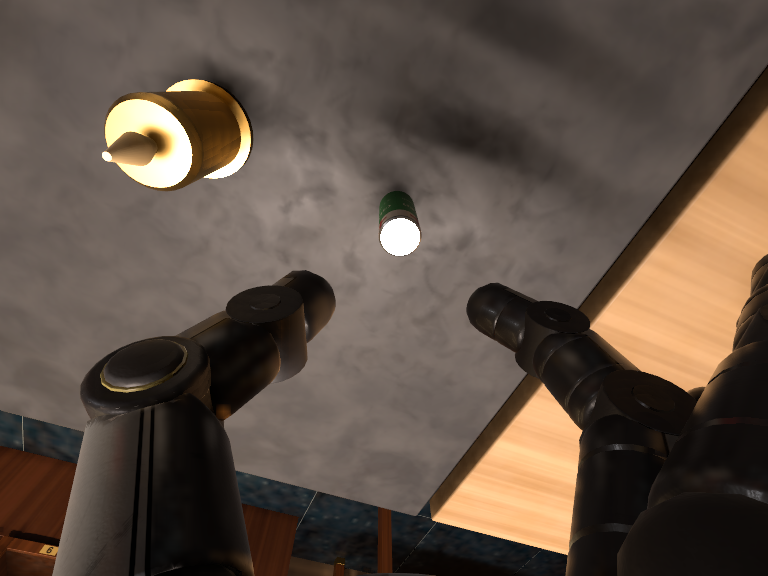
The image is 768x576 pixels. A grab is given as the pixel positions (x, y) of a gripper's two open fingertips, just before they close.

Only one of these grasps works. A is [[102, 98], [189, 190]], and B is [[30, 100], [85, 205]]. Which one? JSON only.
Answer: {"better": "A", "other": "misses"}

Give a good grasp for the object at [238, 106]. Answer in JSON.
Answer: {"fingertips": [[111, 80], [180, 203]]}

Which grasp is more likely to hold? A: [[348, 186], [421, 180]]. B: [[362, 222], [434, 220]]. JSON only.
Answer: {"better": "B", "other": "slips"}

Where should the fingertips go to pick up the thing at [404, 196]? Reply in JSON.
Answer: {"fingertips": [[363, 225], [433, 216]]}

